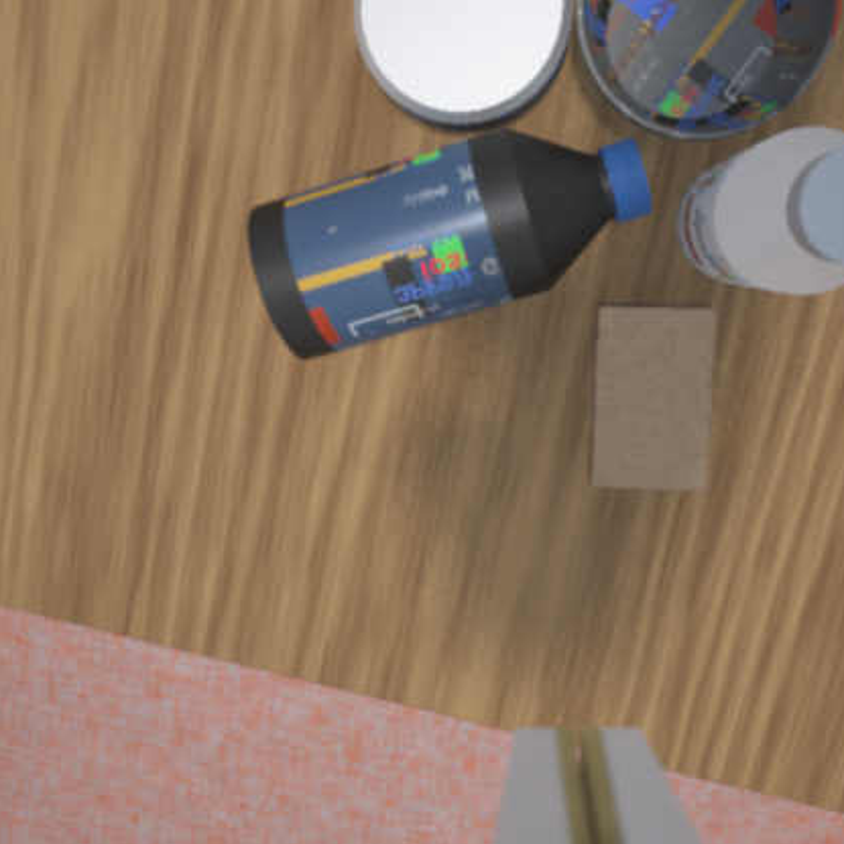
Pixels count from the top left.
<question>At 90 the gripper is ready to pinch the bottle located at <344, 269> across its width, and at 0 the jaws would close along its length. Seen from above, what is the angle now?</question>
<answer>Approx. 16°.</answer>
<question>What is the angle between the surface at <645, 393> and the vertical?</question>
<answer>Approx. 90°.</answer>
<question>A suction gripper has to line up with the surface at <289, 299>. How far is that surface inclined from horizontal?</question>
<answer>Approx. 14°.</answer>
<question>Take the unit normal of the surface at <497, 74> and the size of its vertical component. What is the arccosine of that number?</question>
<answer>Approx. 0°.</answer>
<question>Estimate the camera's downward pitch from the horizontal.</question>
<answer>Approx. 76°.</answer>
